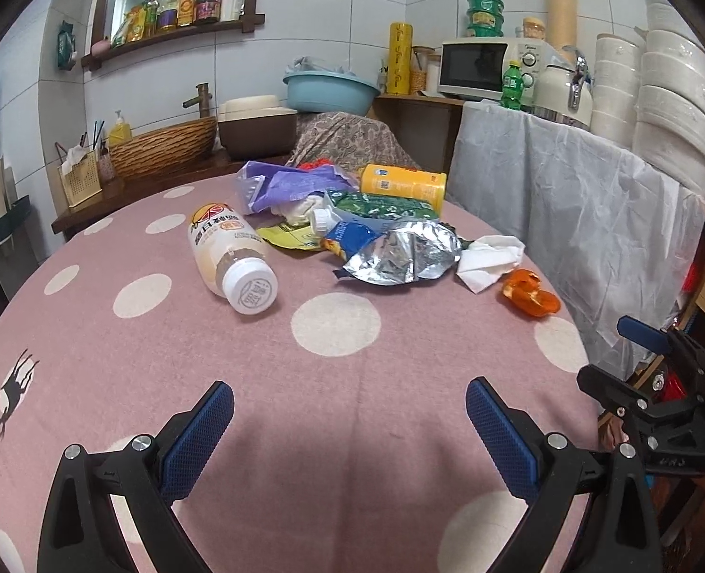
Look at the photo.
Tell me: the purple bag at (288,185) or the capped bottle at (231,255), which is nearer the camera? the capped bottle
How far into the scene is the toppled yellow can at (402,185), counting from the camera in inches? 14.0 inches
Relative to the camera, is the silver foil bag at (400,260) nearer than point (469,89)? yes
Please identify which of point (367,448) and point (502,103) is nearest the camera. point (367,448)
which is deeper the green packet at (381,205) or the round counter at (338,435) the green packet
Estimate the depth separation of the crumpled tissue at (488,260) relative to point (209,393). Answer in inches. 6.6 inches
